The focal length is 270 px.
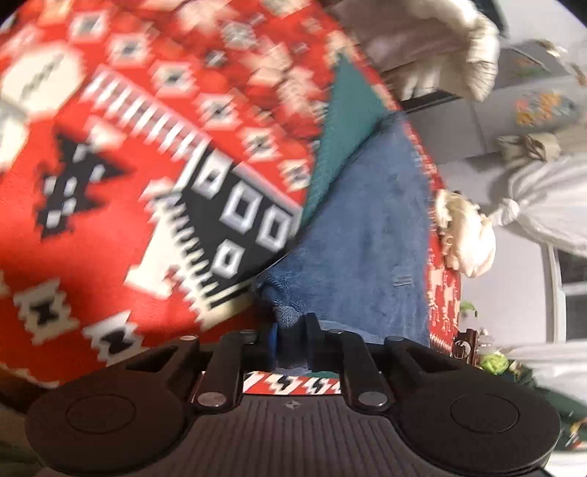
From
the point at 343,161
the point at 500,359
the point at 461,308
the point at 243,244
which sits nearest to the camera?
the point at 243,244

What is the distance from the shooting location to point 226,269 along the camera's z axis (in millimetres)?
173

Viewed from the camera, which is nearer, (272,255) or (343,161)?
(272,255)

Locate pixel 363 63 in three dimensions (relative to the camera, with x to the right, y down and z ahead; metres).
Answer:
(0.125, -0.344, 0.388)

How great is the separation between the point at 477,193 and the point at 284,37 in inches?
69.85

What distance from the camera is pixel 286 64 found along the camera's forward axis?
0.775 feet

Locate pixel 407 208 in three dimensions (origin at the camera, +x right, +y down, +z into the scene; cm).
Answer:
(15.8, -6.5, 35.0)

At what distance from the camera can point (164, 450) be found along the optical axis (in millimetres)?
40

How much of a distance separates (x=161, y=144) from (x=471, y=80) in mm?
982

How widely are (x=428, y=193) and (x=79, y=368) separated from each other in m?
0.510

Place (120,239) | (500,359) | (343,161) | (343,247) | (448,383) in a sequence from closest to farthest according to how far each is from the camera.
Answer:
(448,383)
(120,239)
(343,247)
(343,161)
(500,359)

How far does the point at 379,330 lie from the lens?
0.283m

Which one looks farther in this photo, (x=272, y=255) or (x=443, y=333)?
(x=443, y=333)

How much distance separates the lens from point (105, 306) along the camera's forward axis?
0.116m

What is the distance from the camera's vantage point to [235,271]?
17.8 cm

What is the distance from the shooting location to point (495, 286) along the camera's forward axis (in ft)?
4.029

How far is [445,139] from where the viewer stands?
1492mm

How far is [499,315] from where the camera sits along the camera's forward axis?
115.3 cm

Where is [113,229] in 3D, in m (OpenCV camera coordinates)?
(-0.096, -0.014, 0.122)

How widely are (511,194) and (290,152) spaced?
1679mm

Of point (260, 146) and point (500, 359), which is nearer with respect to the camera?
point (260, 146)

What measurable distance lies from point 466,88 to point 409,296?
0.852m

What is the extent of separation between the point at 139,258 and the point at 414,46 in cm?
93.8
